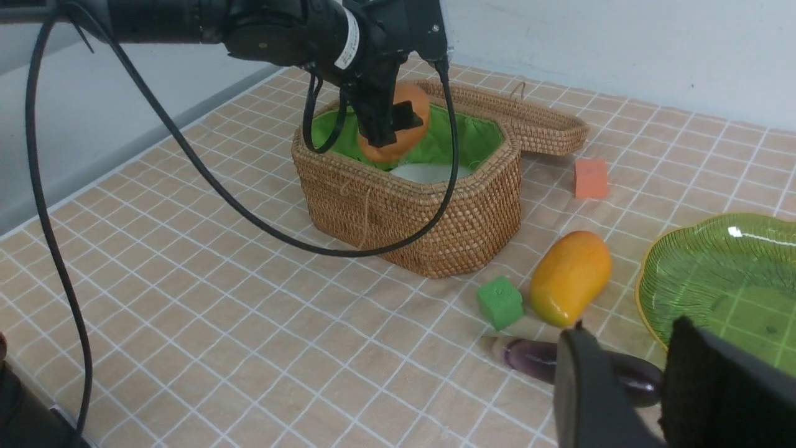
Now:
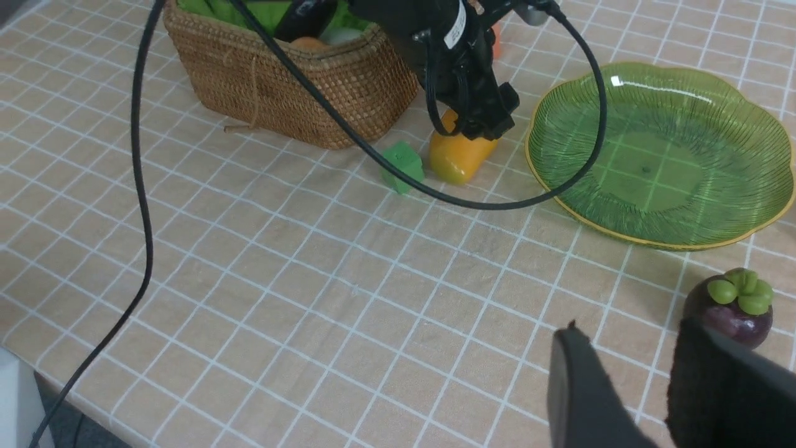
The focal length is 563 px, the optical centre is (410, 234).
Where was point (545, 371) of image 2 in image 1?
out of view
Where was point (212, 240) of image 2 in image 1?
[307, 360]
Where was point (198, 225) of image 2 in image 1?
[295, 344]
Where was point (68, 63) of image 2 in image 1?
[200, 180]
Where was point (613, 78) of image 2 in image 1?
[731, 228]
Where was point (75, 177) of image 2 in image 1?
[190, 286]
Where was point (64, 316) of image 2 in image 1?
[159, 424]
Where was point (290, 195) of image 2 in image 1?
[386, 321]
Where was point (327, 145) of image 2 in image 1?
[427, 274]
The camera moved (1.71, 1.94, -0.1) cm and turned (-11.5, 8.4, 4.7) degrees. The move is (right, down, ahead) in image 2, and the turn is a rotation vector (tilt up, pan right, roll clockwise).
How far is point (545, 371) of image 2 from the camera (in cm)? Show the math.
Match in image 1: out of view, so can't triangulate
Depth by eye ≈ 46.7 cm
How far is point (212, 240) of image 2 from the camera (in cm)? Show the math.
Match in image 1: (307, 360)
Lens distortion: small
With the camera's turn undone = (307, 360) rotated by (11.5, -8.4, -4.7) degrees = (229, 259)
Shift in y = 259 − 240 = 19 px
Pixels from centre = 259 − 234 = 25 px
Depth = (focal length × move down − pixels from centre × move ahead) / shift = (563 × 1.94 − 25 × (-0.1)) / 19 = (1092.22 − (-2.5)) / 19 = 1094.72 / 19 = 57.6 cm
